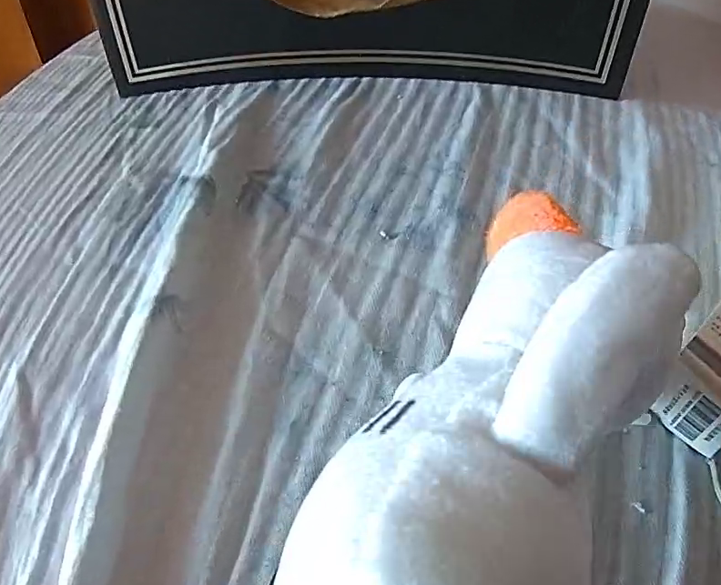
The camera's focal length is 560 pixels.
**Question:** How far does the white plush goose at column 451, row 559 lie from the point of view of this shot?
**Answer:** Roughly 5.9 centimetres.

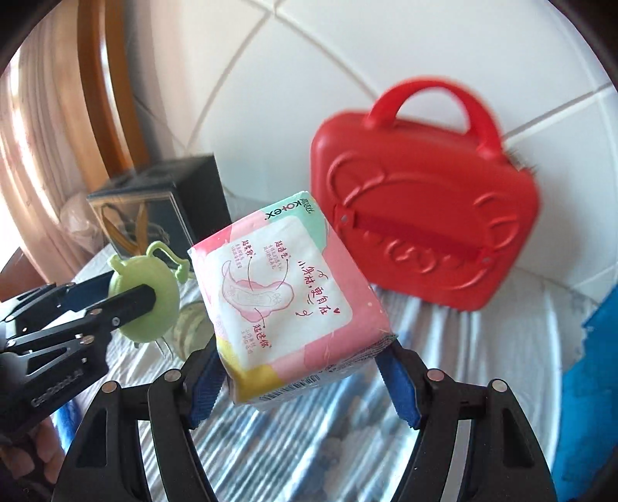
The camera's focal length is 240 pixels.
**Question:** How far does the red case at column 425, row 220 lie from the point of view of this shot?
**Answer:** Roughly 23.0 centimetres.

